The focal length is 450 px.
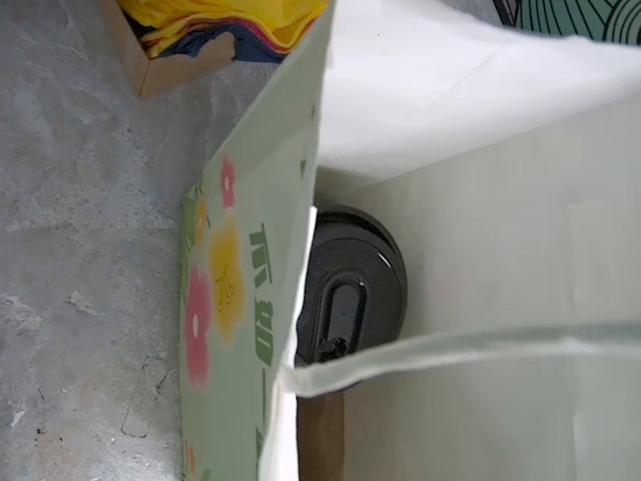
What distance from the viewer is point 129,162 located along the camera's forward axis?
12.04 inches

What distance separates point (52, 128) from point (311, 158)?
27.3cm

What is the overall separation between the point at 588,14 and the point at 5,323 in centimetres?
58.9

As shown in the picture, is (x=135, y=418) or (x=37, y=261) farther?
(x=135, y=418)

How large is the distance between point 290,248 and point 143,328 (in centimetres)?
24.8

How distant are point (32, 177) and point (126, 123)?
0.072 metres

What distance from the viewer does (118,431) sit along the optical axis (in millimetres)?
291

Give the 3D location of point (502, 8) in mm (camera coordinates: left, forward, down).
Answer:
(-198, 558, -242)

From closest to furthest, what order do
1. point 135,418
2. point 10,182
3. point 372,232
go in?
point 372,232
point 10,182
point 135,418

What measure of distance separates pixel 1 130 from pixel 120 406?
0.191 m

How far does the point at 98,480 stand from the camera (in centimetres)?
28.2

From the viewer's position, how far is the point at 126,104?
1.008 feet

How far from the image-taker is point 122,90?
30.7 centimetres

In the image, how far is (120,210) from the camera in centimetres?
30.1

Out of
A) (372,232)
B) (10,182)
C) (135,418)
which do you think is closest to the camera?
(372,232)

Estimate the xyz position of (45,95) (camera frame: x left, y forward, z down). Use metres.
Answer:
(0.186, 0.283, -0.091)

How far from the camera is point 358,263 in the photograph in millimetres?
222

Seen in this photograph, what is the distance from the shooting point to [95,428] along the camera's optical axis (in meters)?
0.284

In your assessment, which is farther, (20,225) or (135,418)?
(135,418)

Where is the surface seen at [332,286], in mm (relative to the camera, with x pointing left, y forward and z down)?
(-4, 219, 22)

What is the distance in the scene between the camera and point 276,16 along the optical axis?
31.7 centimetres

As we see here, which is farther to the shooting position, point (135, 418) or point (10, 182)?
point (135, 418)

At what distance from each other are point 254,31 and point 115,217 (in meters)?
0.150
